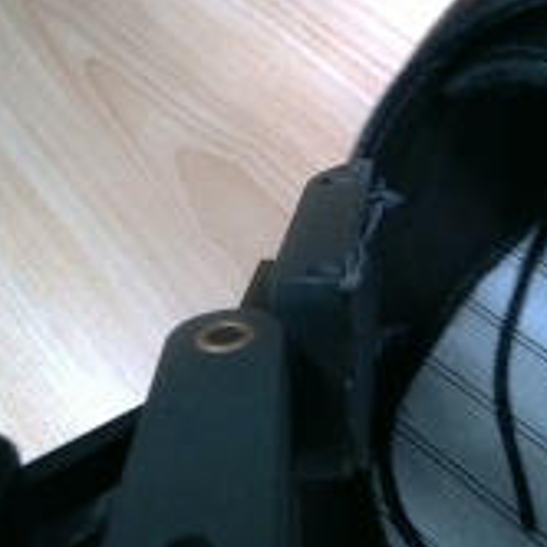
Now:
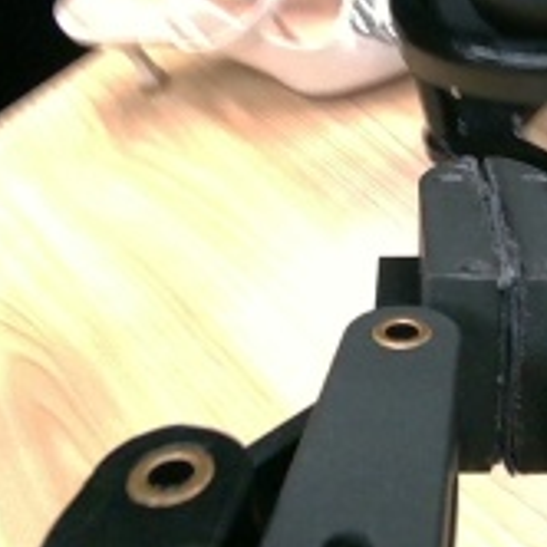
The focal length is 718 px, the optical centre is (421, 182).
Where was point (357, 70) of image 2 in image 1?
out of view
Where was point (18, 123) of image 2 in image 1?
out of view
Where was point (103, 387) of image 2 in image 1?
out of view
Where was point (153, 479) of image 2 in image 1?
on the gripper
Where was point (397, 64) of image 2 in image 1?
out of view
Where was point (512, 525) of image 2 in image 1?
out of view
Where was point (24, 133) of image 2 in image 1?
out of view
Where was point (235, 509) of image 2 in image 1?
on the gripper
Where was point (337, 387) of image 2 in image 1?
on the gripper
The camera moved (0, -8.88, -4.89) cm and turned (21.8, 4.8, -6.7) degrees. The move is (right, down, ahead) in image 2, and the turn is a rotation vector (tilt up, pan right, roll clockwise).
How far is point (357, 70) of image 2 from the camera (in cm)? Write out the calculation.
Same point in image 1: out of view, so can't triangulate
Depth by eye ≈ 39.5 cm
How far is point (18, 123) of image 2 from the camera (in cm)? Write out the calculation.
Same point in image 1: out of view, so can't triangulate
Depth by eye ≈ 46.1 cm
